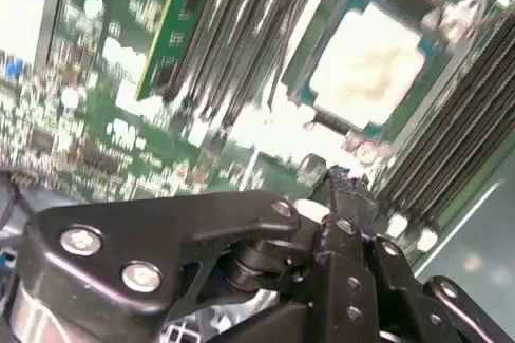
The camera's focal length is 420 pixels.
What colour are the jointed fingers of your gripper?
Black
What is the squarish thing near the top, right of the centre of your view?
It looks like a computer processor sitting in its socket.
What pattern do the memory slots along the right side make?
They form long, parallel dark stripes running diagonally.
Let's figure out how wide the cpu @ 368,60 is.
4.3 centimeters.
